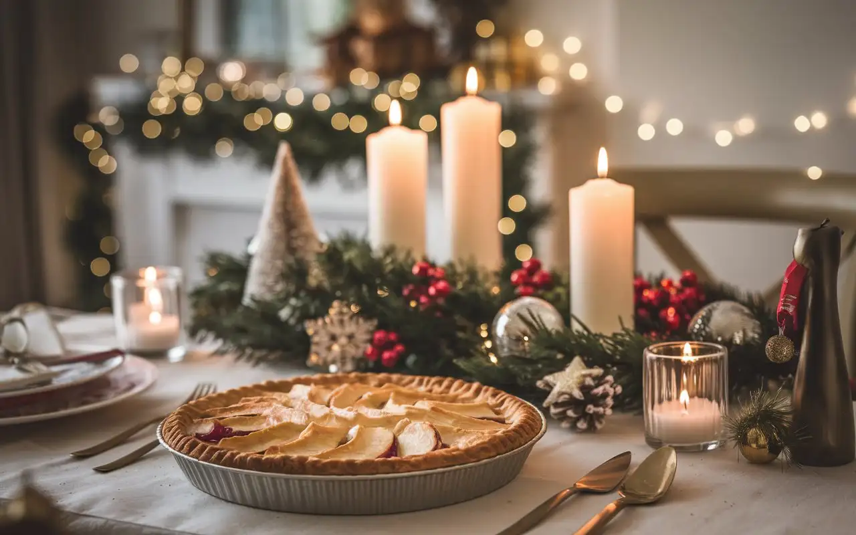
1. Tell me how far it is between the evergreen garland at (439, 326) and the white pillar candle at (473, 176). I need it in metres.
I'd say 0.168 m.
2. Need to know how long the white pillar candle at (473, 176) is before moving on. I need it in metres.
close to 0.180 m
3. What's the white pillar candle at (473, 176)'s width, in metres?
0.052 m
